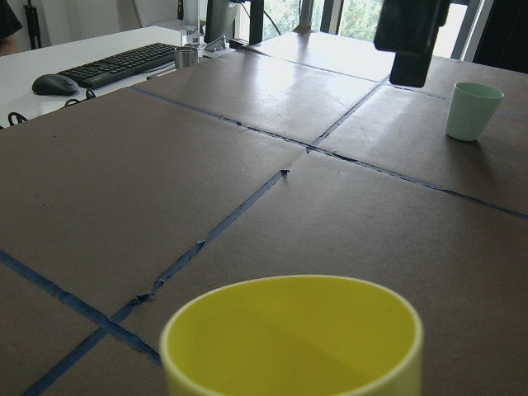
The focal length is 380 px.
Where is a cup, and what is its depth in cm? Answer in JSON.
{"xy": [295, 334], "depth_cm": 15.3}
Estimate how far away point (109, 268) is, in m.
0.364
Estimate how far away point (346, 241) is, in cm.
42.2
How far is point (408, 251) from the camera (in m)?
0.417
